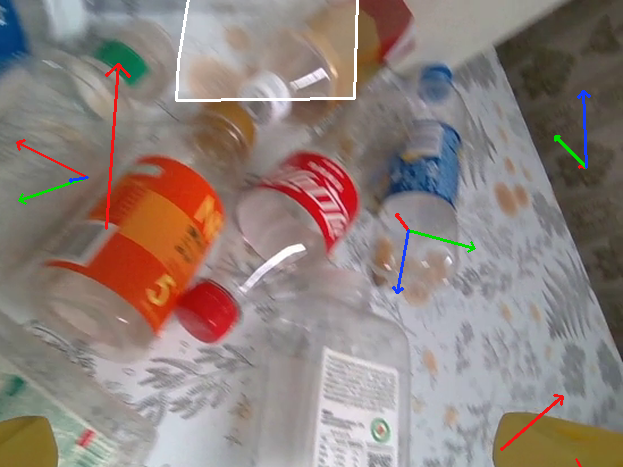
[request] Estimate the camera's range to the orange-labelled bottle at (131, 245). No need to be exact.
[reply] About 18 centimeters from the camera.
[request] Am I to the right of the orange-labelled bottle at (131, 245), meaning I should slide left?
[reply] Yes.
